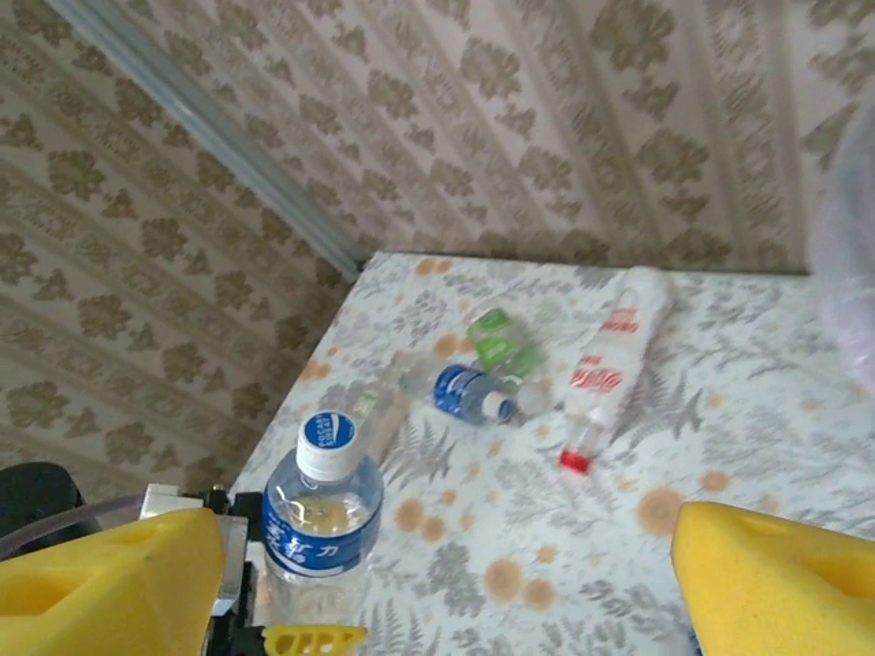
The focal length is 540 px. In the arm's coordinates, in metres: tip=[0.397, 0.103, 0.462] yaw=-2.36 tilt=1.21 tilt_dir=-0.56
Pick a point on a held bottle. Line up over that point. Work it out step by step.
Held bottle: pixel (321, 513)
Going straight down, the gripper lands: below the picture
Gap right in the picture: about -0.142 m
Gap up in the picture: about 0.072 m
Picture right, in the arm's axes = (cos(yaw), sin(yaw)) = (cos(-2.36), sin(-2.36)) = (-0.710, -0.704)
Picture up, in the arm's axes = (-sin(yaw), cos(yaw)) = (0.704, -0.710)
Move = gap right * picture right + gap up * picture up = -0.142 * (-0.710, -0.704) + 0.072 * (0.704, -0.710) = (0.152, 0.049) m
Target = tip + move = (0.397, 0.103) + (0.152, 0.049) = (0.549, 0.152) m
Length of the move = sqrt(0.152^2 + 0.049^2) = 0.160 m
Lined up before moving (within 0.02 m)? 0.160 >= 0.02, so no
